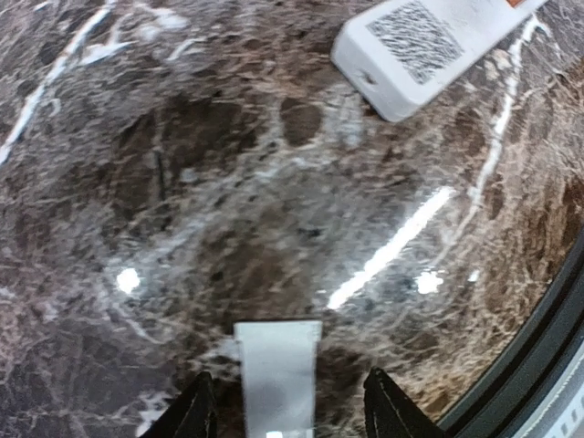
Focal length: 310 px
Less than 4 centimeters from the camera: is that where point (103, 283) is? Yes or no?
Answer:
no
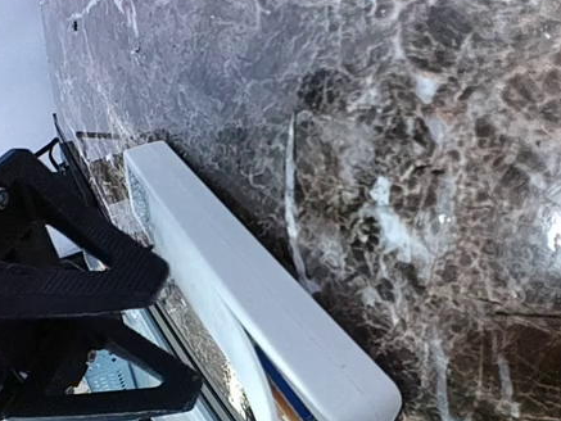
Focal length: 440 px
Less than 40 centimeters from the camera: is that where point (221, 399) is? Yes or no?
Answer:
yes
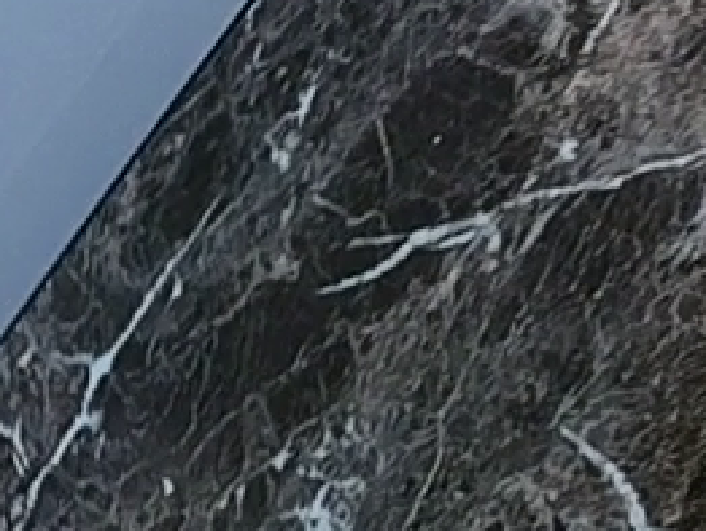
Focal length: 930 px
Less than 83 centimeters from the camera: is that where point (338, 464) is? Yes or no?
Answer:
yes
